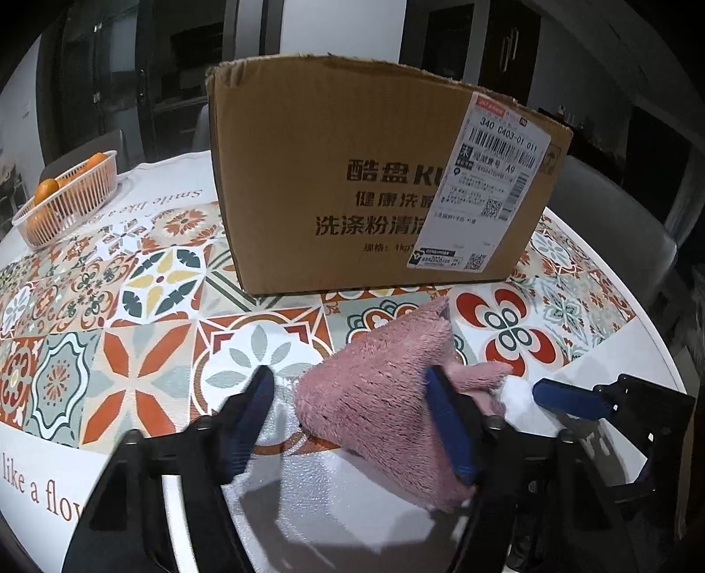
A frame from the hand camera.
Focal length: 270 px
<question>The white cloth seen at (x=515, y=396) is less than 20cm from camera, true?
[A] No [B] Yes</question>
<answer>B</answer>
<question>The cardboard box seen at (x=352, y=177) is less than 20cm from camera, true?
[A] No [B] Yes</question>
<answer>B</answer>
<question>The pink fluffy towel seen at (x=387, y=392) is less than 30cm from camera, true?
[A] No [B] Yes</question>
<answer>B</answer>
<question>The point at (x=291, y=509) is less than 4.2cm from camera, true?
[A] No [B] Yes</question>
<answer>A</answer>
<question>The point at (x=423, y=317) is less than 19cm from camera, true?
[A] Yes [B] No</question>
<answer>A</answer>
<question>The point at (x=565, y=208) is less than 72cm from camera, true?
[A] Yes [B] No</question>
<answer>A</answer>
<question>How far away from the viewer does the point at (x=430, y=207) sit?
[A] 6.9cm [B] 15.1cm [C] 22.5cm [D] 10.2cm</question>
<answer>B</answer>
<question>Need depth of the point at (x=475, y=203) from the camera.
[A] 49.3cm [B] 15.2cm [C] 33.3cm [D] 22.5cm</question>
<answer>B</answer>
